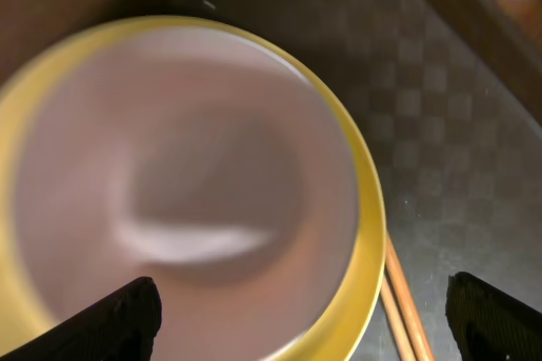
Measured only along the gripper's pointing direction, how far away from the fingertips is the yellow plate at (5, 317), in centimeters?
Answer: 3.4
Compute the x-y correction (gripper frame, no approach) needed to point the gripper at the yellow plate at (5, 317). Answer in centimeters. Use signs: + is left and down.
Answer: 12.8, 5.0
